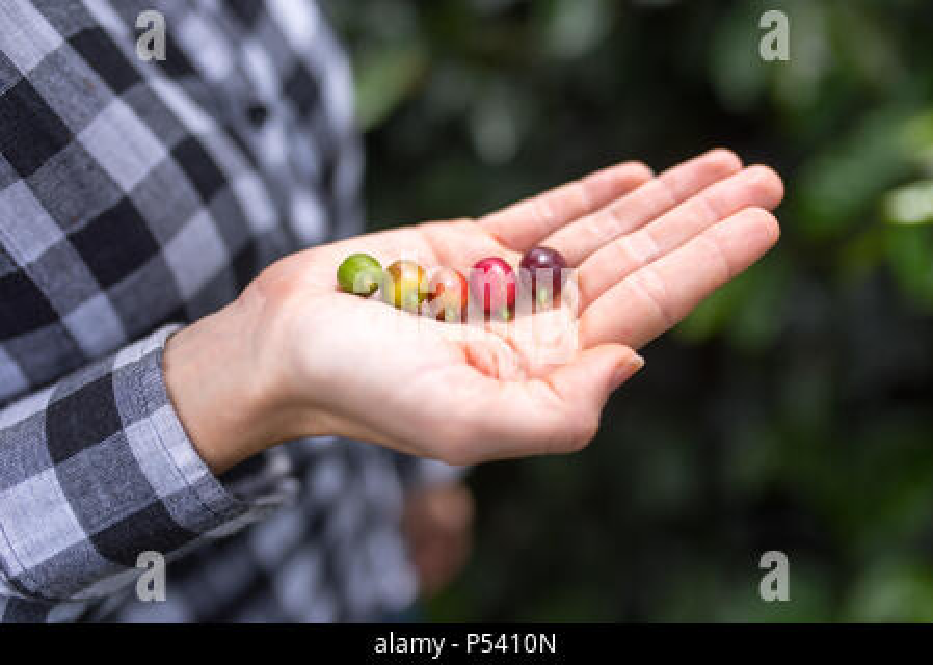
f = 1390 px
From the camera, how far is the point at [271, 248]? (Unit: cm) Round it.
Close to 58 cm.
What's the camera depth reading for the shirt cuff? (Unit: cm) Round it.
The depth is 47 cm.
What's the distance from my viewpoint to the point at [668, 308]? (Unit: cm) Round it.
49 cm, roughly.
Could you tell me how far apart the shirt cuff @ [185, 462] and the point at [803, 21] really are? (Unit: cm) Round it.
Approximately 40 cm.
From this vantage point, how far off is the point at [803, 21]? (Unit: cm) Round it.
Depth: 69 cm.
